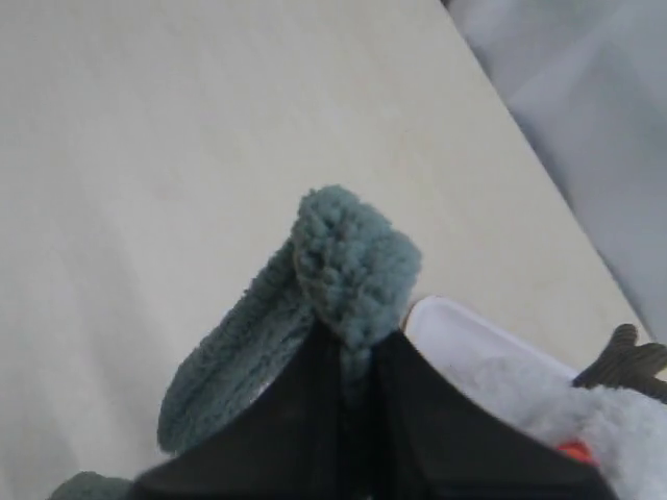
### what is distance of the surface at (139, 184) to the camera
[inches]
14.4 inches

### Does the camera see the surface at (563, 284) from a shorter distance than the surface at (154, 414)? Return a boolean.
False

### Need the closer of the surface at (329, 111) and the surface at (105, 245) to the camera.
The surface at (105, 245)

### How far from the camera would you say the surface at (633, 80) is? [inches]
18.6 inches

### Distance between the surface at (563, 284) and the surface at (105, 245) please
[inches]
16.3 inches

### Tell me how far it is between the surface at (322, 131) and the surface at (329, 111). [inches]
1.0 inches

